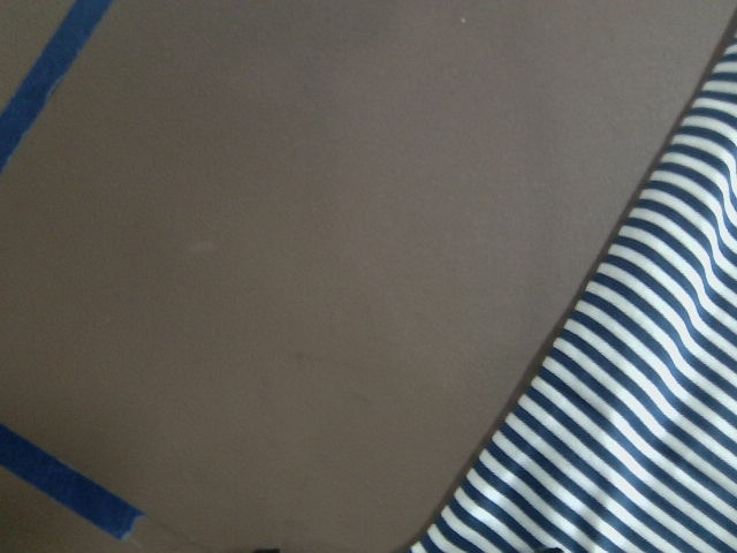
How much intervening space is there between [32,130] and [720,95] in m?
0.20

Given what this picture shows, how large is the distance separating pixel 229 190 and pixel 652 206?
0.12 meters

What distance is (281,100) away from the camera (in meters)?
0.16

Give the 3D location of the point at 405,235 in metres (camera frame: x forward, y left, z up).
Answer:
(0.156, -0.011, 0.013)

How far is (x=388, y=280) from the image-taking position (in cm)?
15.5

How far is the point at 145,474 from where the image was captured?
0.15 m

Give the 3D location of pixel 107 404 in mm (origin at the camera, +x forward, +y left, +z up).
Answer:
(153, 75, -36)

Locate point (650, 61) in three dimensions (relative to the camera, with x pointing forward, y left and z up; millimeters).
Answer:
(158, -83, 65)

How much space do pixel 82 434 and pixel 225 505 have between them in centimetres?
4.6

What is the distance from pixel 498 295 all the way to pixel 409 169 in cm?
4.5

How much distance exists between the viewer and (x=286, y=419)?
0.501 feet

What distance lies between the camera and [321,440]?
0.500ft

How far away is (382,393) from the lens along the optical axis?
0.15 meters

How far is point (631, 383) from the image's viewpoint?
0.493 feet

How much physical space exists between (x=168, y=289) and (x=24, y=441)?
6.0cm

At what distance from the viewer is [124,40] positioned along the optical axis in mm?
160

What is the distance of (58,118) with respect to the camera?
15.9 centimetres

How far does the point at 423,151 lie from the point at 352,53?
0.04 m
